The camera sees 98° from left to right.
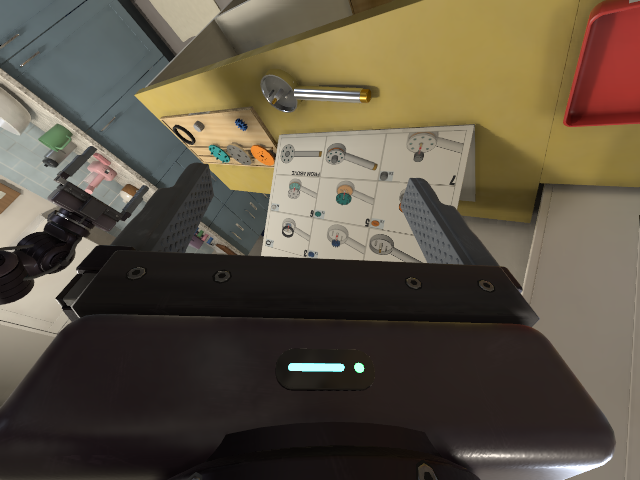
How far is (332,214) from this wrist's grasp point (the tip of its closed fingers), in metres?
0.414

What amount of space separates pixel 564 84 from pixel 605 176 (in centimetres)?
17.4

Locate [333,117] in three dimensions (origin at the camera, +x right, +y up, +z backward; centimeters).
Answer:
(2.7, 24.2, -55.1)

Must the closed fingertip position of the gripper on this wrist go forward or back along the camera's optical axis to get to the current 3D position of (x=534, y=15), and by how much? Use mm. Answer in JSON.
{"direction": "forward", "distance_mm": 136}

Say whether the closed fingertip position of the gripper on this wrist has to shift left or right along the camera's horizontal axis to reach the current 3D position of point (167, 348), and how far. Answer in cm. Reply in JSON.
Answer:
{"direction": "left", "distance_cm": 2.4}

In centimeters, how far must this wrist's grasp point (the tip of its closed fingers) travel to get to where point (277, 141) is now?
59.6

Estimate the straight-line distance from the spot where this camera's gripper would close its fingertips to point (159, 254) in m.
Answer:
0.100

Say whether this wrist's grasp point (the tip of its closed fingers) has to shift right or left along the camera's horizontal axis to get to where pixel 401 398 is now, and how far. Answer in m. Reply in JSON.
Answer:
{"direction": "right", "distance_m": 0.020}

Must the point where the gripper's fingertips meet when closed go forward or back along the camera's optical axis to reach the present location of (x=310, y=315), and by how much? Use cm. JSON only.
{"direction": "back", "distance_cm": 9.6}

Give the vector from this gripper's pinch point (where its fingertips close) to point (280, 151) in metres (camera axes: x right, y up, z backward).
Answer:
(-0.089, 0.181, -0.505)

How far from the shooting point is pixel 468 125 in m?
0.432

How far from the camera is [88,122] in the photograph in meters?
1.552

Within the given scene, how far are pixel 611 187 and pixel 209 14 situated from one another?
1.859 meters

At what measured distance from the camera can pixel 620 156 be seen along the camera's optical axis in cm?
37.9

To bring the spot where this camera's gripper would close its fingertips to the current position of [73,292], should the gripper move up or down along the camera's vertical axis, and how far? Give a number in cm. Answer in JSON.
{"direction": "down", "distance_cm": 4.5}

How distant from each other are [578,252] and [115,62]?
222.0 cm

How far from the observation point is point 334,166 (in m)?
0.574

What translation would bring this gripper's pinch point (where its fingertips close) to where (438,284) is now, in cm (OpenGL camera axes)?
(3.7, -4.3, 8.5)

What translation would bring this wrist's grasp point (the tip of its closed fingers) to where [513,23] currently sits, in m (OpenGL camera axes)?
(0.221, 0.210, -0.149)

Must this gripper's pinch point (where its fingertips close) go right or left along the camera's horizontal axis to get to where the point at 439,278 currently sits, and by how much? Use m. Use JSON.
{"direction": "right", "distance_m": 0.039}
